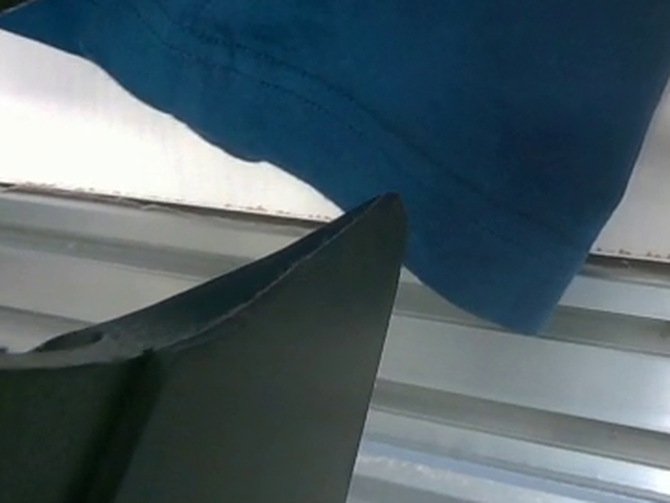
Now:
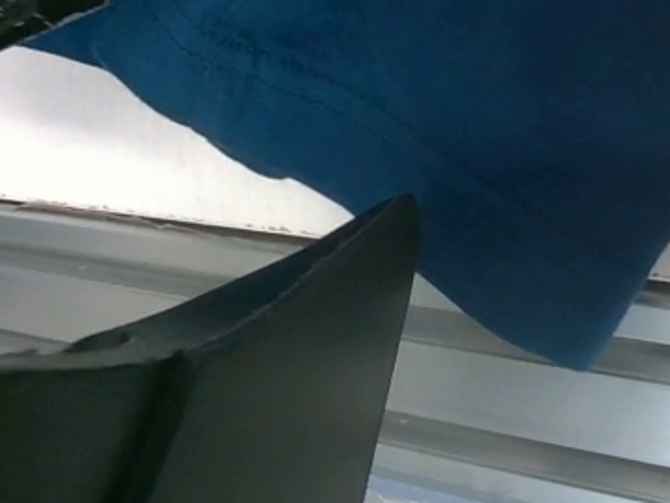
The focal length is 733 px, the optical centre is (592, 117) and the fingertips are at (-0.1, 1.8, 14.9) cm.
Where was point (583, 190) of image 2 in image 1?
[531, 173]
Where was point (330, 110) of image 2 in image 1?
[302, 99]
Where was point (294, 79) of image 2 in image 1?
[268, 70]
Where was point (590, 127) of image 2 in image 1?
[538, 116]
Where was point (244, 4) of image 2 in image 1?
[220, 2]
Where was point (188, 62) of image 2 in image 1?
[169, 54]
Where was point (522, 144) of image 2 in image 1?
[476, 131]
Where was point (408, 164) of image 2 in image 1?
[373, 150]
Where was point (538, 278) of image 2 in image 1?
[490, 253]
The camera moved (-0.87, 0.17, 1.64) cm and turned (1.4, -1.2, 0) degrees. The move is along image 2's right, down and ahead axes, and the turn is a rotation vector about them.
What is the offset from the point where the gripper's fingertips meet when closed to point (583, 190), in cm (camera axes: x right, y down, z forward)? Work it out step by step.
In image 1: (531, 173)
Lens distortion: small
Corrected for the turn = (531, 173) rotated by (-1.4, 1.2, 0) degrees = (546, 191)
Shift in x = 546 - 583 = -37 px
Pixels from centre = 546 - 592 = -46 px
Depth = (focal length · move right - pixels from centre · move ahead) / shift = (733 · (-0.87) - (-46) · 1.64) / (-37) = (-637.71 - (-75.44)) / (-37) = -562.27 / (-37) = 15.2 cm
Right of the camera = (x - centre x) · depth / focal length = (583 - 592) · 15.2 / 733 = -0.2 cm
Down from the camera = (y - centre y) · depth / focal length = (190 - 117) · 15.2 / 733 = 1.5 cm
From the fingertips = (right, down, depth) - fingertips = (-0.2, 1.5, 15.2) - (-0.1, 1.8, 14.9) = (-0.1, -0.3, 0.3) cm
Between the fingers? yes
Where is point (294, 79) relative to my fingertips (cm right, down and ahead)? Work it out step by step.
In image 1: (268, 70)
Lens distortion: small
Corrected for the turn = (268, 70) rotated by (-1.4, 1.2, 0) degrees = (287, 88)
Shift in y = 88 - 79 = 9 px, too small to triangulate
Estimated depth ≈ 16.8 cm
Right of the camera = (x - centre x) · depth / focal length = (294 - 592) · 16.8 / 733 = -6.8 cm
Down from the camera = (y - centre y) · depth / focal length = (79 - 117) · 16.8 / 733 = -0.9 cm
From the fingertips = (right, down, depth) - fingertips = (-6.8, -0.9, 16.8) - (-0.1, 1.8, 14.9) = (-6.7, -2.7, 1.9) cm
Between the fingers? no
